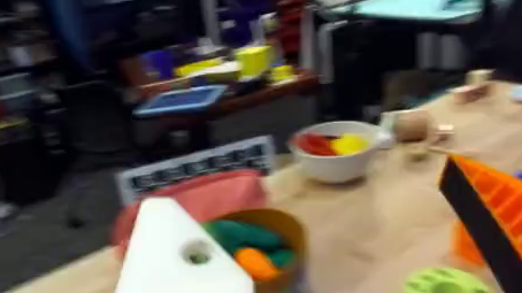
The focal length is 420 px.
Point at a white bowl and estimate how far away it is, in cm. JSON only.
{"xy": [339, 168], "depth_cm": 67.7}
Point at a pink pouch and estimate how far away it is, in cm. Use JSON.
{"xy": [222, 193], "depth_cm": 62.9}
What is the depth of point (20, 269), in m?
2.239
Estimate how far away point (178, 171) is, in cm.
170.4
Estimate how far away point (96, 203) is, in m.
2.772
